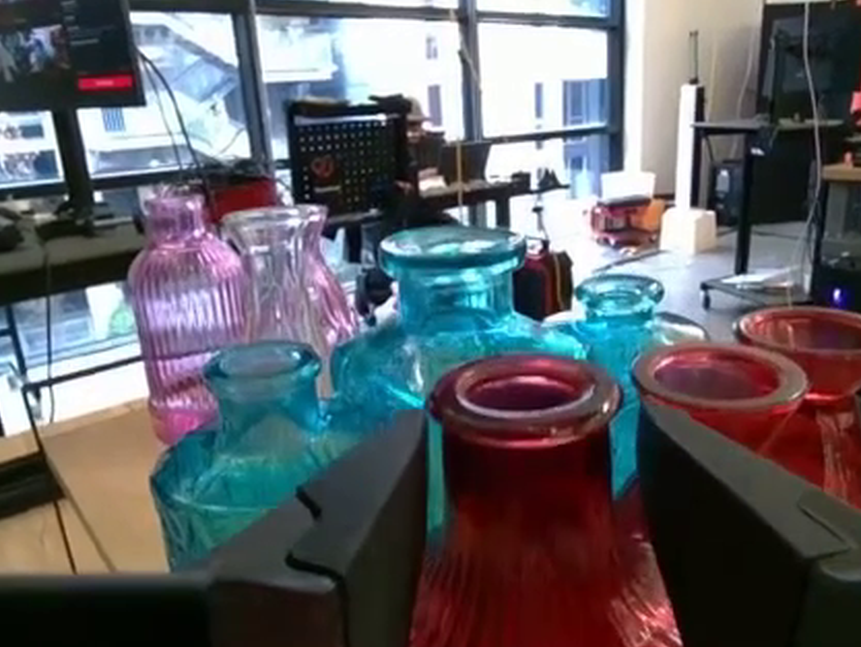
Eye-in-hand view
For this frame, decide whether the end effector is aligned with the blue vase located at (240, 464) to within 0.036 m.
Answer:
No.
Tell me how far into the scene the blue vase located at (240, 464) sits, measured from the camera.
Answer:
0.167 m.
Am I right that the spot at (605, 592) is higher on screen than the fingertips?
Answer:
No.
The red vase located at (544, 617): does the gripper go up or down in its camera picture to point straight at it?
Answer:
Down.
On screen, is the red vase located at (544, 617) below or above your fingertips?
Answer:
Below.
